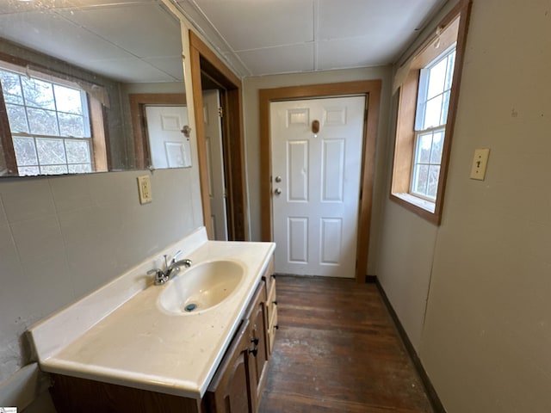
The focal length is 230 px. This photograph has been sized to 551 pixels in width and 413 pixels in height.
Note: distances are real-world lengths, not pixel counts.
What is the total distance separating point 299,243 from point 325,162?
910 millimetres

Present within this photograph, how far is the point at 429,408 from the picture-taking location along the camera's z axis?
3.91 ft

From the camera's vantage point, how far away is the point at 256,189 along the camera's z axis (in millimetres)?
2410

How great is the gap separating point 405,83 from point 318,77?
0.75 meters

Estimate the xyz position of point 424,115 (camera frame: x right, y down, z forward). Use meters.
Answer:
(1.14, -0.70, 1.73)

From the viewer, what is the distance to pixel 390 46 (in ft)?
5.41

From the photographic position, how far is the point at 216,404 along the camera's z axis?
609 mm

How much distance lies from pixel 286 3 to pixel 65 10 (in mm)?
963

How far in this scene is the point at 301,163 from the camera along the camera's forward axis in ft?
7.54

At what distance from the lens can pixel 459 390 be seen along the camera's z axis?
102 cm

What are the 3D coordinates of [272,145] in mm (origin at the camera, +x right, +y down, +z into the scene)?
(-31, -622, 2309)

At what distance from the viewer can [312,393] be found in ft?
4.17

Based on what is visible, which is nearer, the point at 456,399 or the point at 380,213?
the point at 456,399

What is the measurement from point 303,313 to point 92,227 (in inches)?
66.2

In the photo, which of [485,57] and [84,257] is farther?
[485,57]

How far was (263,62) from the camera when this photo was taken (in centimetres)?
189

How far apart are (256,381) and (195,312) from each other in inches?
20.5

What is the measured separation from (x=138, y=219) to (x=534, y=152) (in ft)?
4.73

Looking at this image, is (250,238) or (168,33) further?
(250,238)

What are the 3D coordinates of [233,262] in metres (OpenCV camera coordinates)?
(-0.22, 0.29, 1.18)

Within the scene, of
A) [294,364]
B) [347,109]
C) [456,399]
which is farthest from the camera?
[347,109]

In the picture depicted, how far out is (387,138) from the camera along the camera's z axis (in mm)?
2092

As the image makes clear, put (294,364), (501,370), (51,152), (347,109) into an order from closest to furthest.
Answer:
(51,152)
(501,370)
(294,364)
(347,109)
